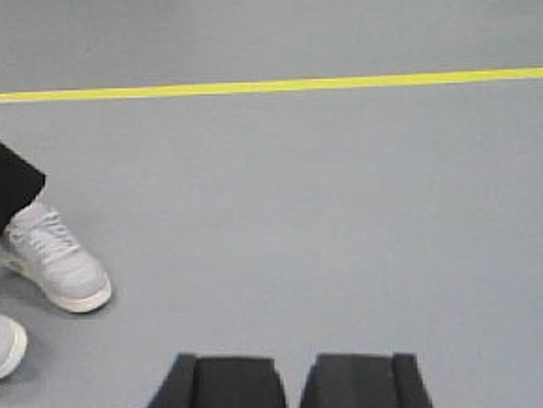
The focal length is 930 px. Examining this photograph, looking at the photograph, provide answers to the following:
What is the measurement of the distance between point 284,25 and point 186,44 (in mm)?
271

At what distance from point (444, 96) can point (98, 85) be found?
0.833 metres

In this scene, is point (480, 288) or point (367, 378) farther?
point (480, 288)

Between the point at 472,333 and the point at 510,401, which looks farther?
the point at 472,333

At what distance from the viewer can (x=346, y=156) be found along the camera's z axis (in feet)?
6.217

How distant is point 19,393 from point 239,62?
115.5 centimetres

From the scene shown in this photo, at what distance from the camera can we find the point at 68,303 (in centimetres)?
153.2

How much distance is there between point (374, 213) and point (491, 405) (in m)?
0.507

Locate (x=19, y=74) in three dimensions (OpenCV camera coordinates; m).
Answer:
(-0.633, -0.326, 2.348)

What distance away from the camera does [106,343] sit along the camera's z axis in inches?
57.93

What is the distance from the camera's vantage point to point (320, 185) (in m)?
1.812

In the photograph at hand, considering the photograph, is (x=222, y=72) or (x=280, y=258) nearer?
(x=280, y=258)

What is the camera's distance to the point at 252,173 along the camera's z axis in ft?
6.117

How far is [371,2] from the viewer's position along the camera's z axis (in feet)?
8.524

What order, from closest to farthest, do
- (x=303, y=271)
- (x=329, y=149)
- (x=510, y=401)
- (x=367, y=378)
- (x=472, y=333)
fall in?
(x=367, y=378) < (x=510, y=401) < (x=472, y=333) < (x=303, y=271) < (x=329, y=149)

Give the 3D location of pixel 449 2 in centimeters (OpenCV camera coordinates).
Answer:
(49.6, -56.0, 256.0)

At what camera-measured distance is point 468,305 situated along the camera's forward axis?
1.479m

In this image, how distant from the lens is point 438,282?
1.531m

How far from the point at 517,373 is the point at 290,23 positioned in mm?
1405

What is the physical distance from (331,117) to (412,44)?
43.7 centimetres

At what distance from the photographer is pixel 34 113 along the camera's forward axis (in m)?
2.154

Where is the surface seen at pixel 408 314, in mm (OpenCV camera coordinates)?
(217, 177, 1472)

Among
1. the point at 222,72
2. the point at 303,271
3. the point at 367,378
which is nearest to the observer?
the point at 367,378
